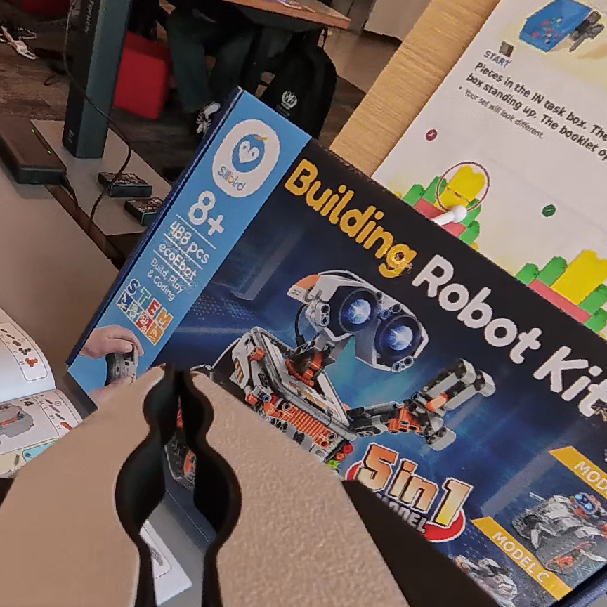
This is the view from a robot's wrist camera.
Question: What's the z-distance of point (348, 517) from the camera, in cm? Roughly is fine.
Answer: 9 centimetres

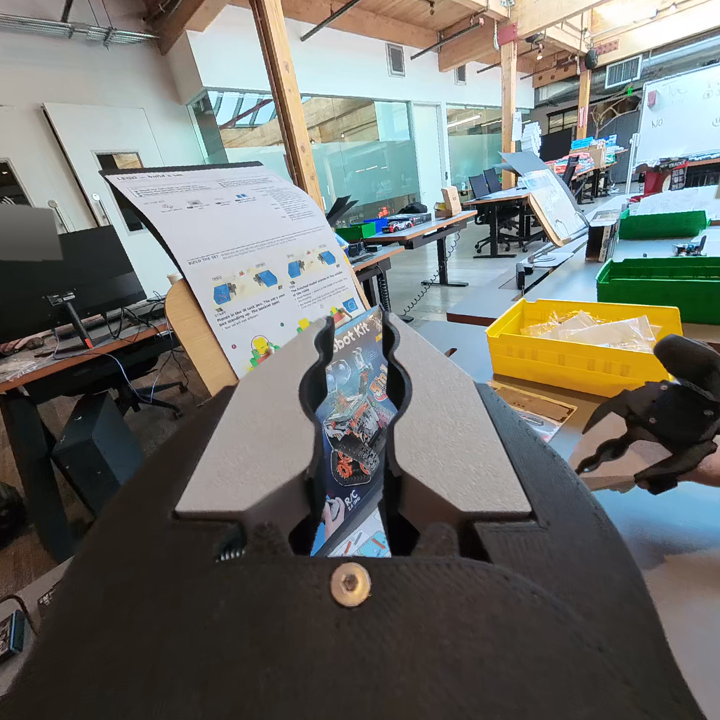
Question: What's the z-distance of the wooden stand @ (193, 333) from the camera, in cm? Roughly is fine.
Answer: 45 centimetres

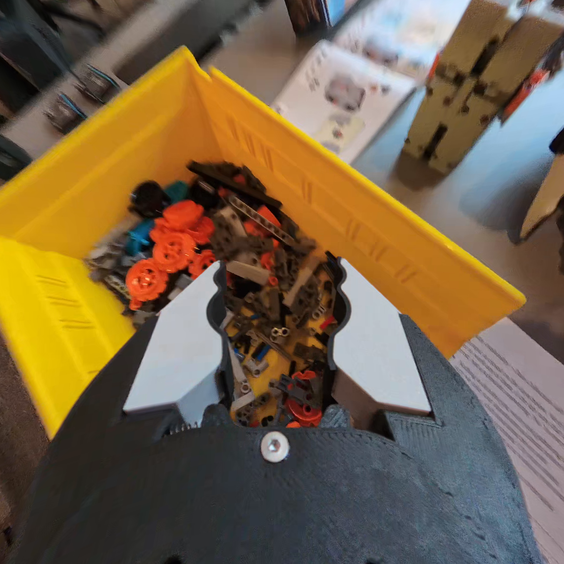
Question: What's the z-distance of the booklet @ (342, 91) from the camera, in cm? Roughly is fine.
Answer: 27 centimetres

